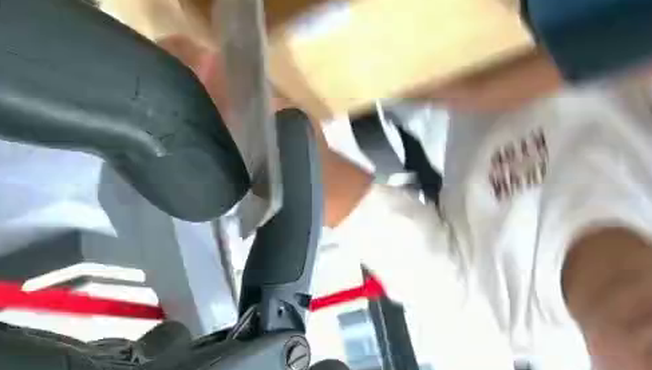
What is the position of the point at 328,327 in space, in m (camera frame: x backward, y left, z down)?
(-3.311, -0.009, 0.823)

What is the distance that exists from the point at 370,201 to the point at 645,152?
29.0 cm

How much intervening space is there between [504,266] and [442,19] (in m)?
0.29

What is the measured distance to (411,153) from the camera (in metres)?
1.16

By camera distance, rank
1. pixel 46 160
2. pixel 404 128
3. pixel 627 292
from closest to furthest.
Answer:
pixel 627 292 → pixel 404 128 → pixel 46 160

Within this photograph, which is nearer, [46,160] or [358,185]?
[358,185]

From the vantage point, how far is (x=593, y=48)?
46.2 cm

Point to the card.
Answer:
[245,66]

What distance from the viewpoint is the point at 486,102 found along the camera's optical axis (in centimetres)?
73.0

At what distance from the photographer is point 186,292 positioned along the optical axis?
1.21m

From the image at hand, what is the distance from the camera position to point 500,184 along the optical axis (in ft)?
2.35

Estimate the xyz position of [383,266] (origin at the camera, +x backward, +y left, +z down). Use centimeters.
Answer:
(-68.9, -6.5, 9.6)

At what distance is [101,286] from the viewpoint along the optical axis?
299.9 centimetres

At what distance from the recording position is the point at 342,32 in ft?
1.77

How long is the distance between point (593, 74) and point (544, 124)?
285 mm

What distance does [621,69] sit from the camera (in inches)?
16.94

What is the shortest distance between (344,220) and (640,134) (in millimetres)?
325

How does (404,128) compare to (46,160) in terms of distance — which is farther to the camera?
(46,160)
